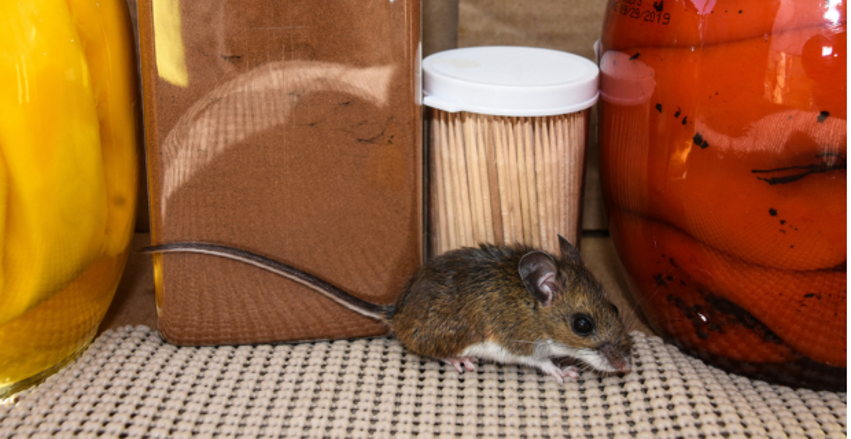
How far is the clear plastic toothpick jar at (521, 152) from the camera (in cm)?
50.9
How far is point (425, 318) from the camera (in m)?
0.502
